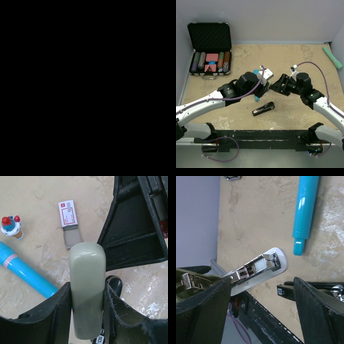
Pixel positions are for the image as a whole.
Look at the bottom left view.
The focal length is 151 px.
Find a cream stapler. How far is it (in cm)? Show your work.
Location: (87, 281)
Opposite edges: (71, 290), (103, 290)
Size in the image = 103 - 71 = 32 px
True size ≈ 2.6 cm
Depth = focal length · true size / size in the image = 151 · 2.6 / 32 = 12.3 cm
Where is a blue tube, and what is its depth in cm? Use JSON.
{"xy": [20, 267], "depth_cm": 32.2}
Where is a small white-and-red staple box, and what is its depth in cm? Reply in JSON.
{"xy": [67, 212], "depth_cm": 37.6}
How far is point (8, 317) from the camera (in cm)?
33.2
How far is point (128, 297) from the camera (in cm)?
35.0
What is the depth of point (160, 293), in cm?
35.4
